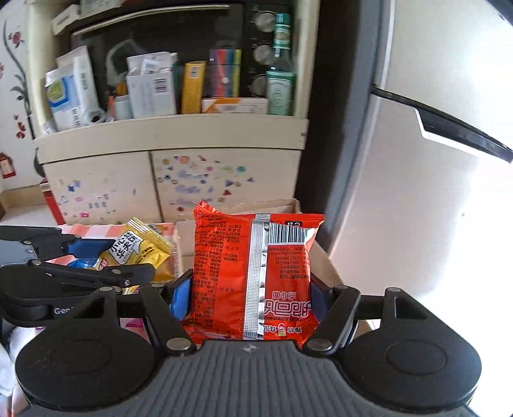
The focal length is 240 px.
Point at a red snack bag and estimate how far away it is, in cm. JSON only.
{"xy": [252, 264], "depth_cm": 12.4}
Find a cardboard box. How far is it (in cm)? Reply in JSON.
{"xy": [227, 105], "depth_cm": 37.1}
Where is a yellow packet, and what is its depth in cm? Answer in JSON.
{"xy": [139, 245], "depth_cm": 19.9}
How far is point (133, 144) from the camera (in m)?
0.36
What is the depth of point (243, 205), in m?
0.35
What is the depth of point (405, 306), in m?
0.07
